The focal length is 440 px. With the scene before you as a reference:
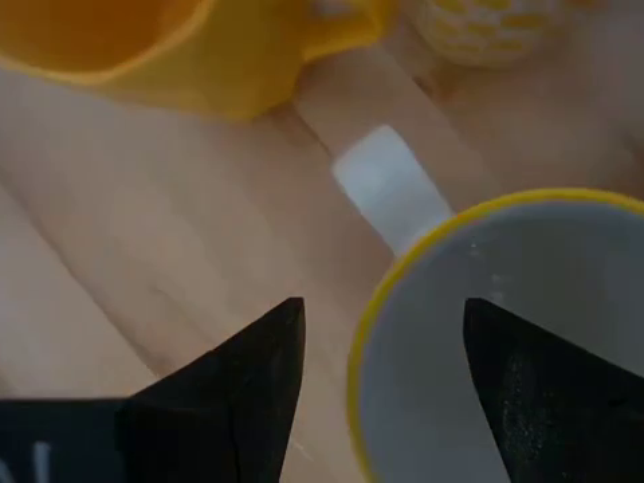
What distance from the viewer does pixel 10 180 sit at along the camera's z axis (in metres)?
0.23

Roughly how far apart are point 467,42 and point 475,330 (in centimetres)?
11.6

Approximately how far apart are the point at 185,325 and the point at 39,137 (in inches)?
4.66

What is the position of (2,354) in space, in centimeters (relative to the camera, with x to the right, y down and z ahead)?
(-17.0, 6.1, 24.2)

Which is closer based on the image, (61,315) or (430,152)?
(430,152)

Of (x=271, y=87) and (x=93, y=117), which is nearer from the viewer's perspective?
(x=271, y=87)

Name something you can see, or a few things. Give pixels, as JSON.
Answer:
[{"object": "yellow lip", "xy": [577, 322]}]

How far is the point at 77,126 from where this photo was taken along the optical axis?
0.22 metres

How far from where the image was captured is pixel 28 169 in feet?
0.75

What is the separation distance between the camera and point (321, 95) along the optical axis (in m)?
0.20

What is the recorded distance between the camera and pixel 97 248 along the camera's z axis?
0.22 meters

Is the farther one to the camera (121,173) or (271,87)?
(121,173)

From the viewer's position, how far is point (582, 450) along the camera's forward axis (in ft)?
0.20

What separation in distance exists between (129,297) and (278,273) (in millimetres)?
79

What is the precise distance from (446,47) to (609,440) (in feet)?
0.52

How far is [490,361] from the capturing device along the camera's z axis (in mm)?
89

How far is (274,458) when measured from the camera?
3.08 inches

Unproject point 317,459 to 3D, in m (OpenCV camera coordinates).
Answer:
(-0.002, 0.108, 0.214)
